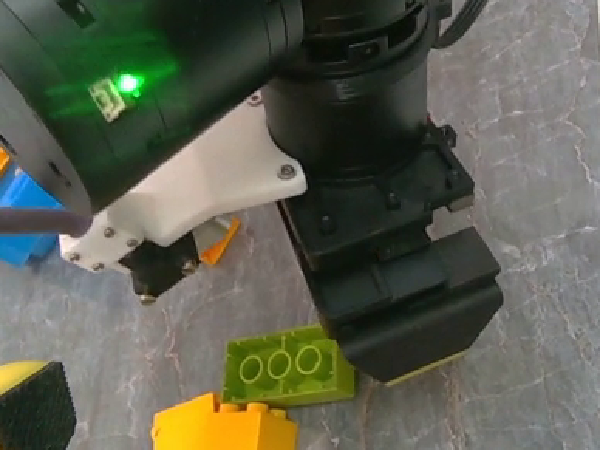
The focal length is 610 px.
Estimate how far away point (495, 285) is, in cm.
21.2
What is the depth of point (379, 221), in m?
0.191
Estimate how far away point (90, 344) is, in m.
0.383
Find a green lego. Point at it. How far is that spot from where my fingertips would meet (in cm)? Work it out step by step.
Where the fingertips would meet: pixel (365, 392), depth ≈ 9.4 cm
Green lego: pixel (291, 367), depth ≈ 28.5 cm
Ahead = object depth − fingertip depth = 28.5 − 9.4 = 19.1 cm
Right of the fingertips ≈ -3.2 cm
Down from the fingertips ≈ 5.9 cm
Total distance = √(ahead² + right² + down²) = √(19.1² + (-3.2)² + 5.9²) = 20.2 cm
